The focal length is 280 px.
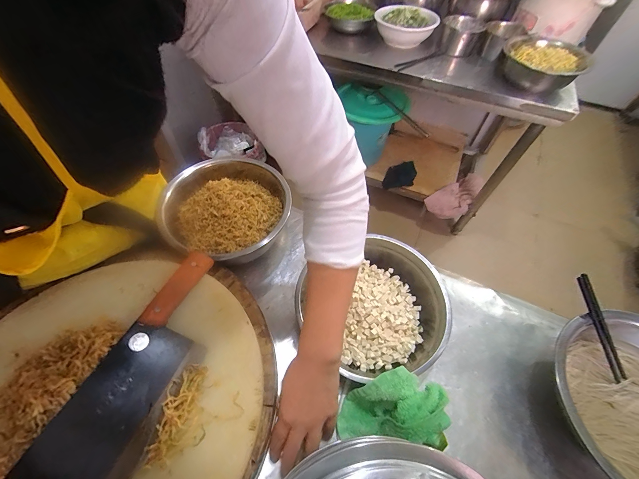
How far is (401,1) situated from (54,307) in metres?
1.478

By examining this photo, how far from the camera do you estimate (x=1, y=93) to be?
16.3cm

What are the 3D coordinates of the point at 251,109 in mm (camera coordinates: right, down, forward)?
(-56, -107, 231)

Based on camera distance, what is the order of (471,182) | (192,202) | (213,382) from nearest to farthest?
(213,382) → (192,202) → (471,182)

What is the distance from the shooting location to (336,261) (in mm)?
306

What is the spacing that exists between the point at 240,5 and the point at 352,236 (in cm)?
20.7

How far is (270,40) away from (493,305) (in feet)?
1.849

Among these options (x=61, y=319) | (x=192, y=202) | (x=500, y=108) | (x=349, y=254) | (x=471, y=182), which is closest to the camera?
(x=349, y=254)

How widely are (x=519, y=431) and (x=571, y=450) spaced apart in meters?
0.068

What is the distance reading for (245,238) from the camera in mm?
498

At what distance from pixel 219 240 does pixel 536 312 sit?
589mm

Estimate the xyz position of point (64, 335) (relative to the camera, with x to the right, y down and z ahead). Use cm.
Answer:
(-33.1, 12.4, 36.5)

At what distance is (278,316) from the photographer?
0.505 meters

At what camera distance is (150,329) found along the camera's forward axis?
35.1 cm

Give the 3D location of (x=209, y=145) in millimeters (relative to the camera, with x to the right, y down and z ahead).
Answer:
(-577, -494, 1473)

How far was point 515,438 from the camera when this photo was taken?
0.410 meters

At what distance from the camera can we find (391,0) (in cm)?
117.6

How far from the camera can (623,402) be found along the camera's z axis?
15.82 inches

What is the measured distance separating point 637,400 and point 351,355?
41.1cm

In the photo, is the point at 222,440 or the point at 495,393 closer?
the point at 222,440

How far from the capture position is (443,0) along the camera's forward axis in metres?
1.138

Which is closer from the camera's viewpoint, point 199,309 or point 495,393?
point 199,309

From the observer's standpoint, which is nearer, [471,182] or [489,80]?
[489,80]
